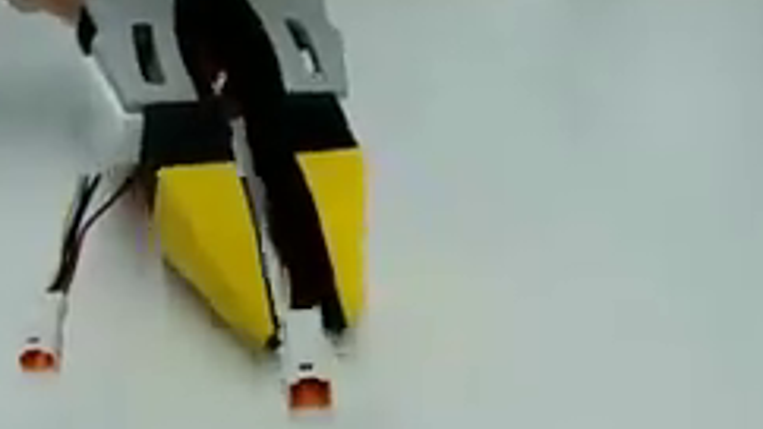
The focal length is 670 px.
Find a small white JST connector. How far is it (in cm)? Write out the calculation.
Position in the image: (301, 339)
Edge pixels: (300, 309), (311, 409)
Apparent size = √((311 - 300)² + (409 - 309)²) = 101 px
Physical size ≈ 2.6 cm
Distance from the camera = focal length × physical size / apparent size = 670 × 2.6 / 101 = 17.2 cm
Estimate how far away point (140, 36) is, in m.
0.188
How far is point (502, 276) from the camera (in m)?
0.204
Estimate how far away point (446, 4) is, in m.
0.471
